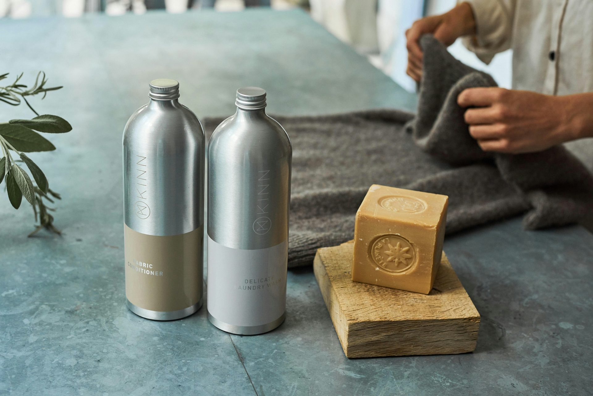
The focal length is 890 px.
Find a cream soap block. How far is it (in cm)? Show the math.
Location: (400, 239)
Edges: (389, 286), (409, 190)
Apparent span = √((409 - 389)² + (286 - 190)²) = 98 px
Real span ≈ 9.8 cm
Depth = focal length · real span / apparent span = 890 · 9.8 / 98 = 89.0 cm
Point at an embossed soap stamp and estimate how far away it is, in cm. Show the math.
Location: (403, 204)
Edges: (379, 201), (426, 207)
Apparent span = √((426 - 379)² + (207 - 201)²) = 47 px
Real span ≈ 4.8 cm
Depth = focal length · real span / apparent span = 890 · 4.8 / 47 = 90.9 cm
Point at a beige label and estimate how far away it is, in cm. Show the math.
Location: (163, 270)
Edges: (125, 261), (202, 277)
Apparent span = √((202 - 125)² + (277 - 261)²) = 79 px
Real span ≈ 7.7 cm
Depth = focal length · real span / apparent span = 890 · 7.7 / 79 = 86.7 cm
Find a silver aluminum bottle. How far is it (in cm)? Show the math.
Location: (247, 219)
Edges: (245, 334), (251, 87)
Apparent span = √((251 - 245)² + (334 - 87)²) = 247 px
Real span ≈ 23.0 cm
Depth = focal length · real span / apparent span = 890 · 23.0 / 247 = 82.9 cm
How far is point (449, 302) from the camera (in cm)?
88.9
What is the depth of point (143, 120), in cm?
81.1
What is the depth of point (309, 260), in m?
1.004
